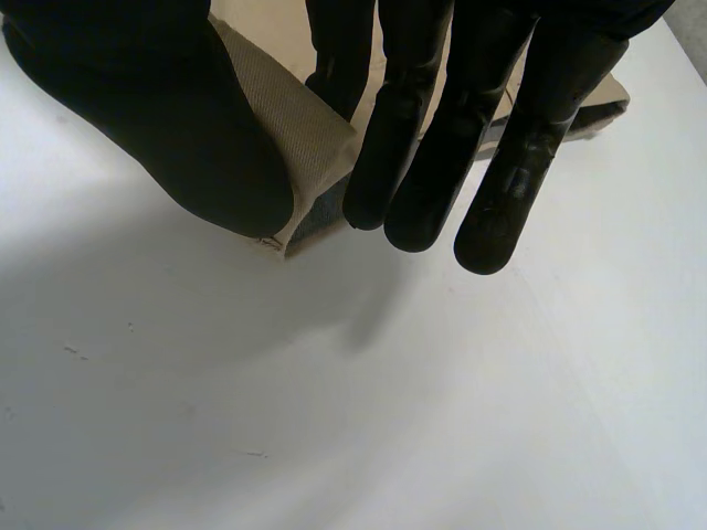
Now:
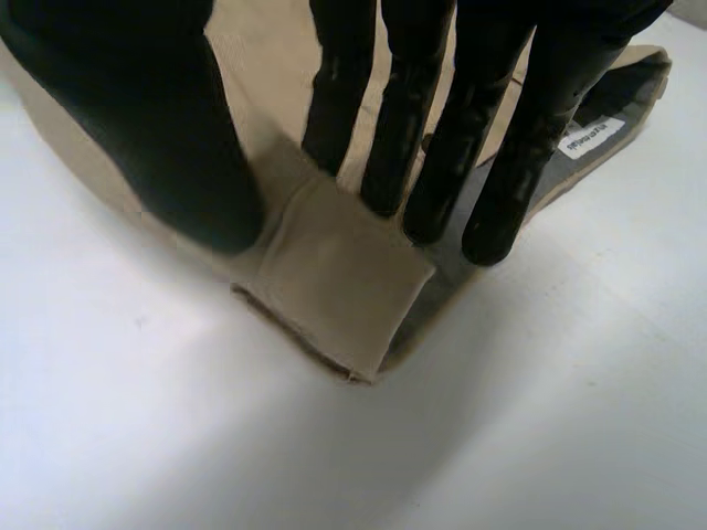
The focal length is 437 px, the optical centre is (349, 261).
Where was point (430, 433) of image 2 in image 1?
[314, 292]
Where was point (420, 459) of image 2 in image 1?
[299, 310]
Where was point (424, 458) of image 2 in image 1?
[303, 310]
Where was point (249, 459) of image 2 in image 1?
[151, 274]
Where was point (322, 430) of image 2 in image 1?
[223, 266]
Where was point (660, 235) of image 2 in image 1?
[549, 193]
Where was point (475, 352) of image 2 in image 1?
[370, 240]
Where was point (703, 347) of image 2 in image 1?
[540, 286]
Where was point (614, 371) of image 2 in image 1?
[471, 286]
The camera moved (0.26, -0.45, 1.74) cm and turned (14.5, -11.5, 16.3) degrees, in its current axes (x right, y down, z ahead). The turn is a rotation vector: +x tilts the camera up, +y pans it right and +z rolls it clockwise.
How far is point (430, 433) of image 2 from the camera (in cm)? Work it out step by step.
Same point in image 1: (314, 292)
Lens distortion: small
With the camera's turn undone = (314, 292) rotated by (-14.5, 11.5, -16.3) degrees = (429, 404)
Parallax in y = 404 - 433 = -29 px
Pixels from centre = 404 - 261 = 143 px
Depth = (focal length * move down - pixels from centre * move ahead) / parallax = (437 * (-0.45) - 143 * 1.74) / (-29) = (-196.65 - 248.82) / (-29) = -445.47 / (-29) = 15.4 cm
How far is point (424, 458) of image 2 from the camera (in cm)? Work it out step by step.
Same point in image 1: (303, 310)
Lens distortion: small
With the camera's turn undone = (303, 310) rotated by (-14.5, 11.5, -16.3) degrees = (423, 426)
Parallax in y = 426 - 458 = -32 px
Pixels from centre = 426 - 261 = 165 px
Depth = (focal length * move down - pixels from centre * move ahead) / parallax = (437 * (-0.45) - 165 * 1.74) / (-32) = (-196.65 - 287.1) / (-32) = -483.75 / (-32) = 15.1 cm
